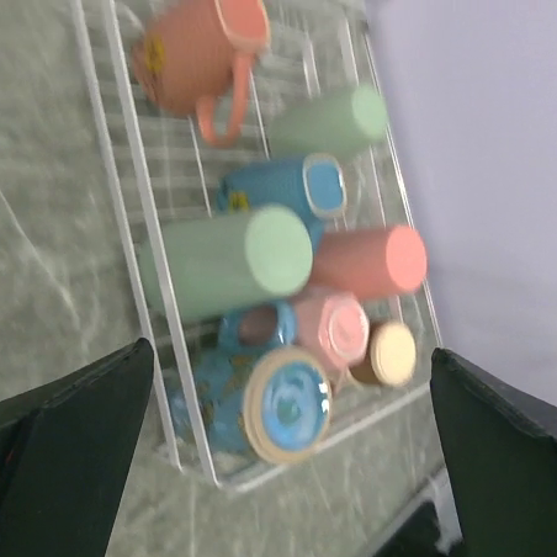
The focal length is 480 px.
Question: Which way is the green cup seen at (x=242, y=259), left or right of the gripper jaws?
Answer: Left.

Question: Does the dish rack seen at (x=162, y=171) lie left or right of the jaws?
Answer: Left.

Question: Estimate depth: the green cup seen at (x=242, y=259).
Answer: ~312 millimeters.

